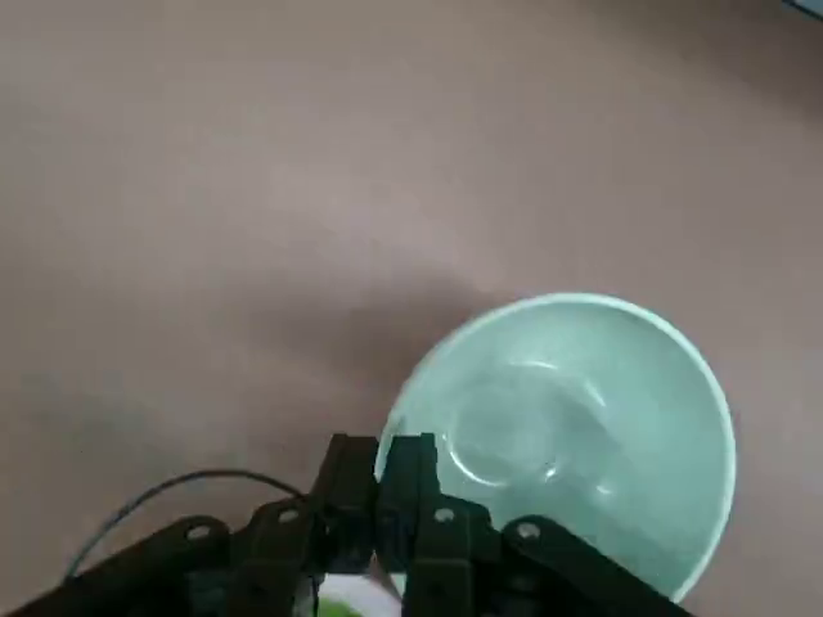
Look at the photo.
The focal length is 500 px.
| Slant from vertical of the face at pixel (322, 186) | 90° |
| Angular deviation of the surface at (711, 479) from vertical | 32° |
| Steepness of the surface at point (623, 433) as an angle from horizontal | 38° |
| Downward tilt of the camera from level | 88° |
